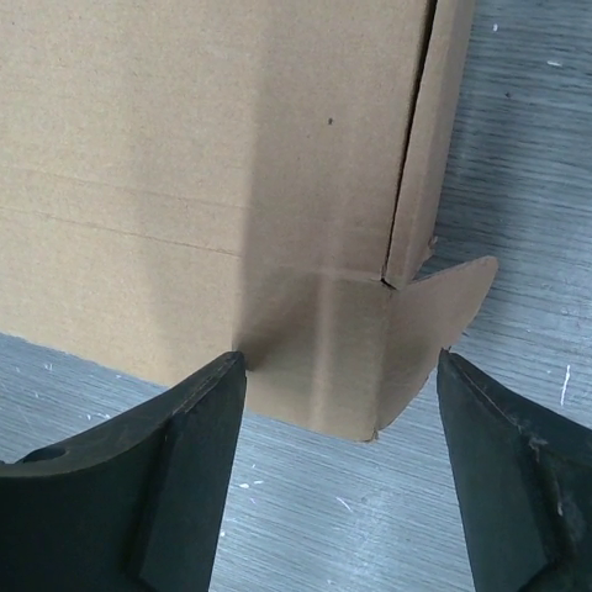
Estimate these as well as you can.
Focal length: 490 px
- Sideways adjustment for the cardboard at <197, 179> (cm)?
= 3.7 left
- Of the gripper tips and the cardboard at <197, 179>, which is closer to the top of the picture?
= The cardboard at <197, 179>.
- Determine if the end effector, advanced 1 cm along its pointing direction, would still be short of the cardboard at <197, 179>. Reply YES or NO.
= YES.
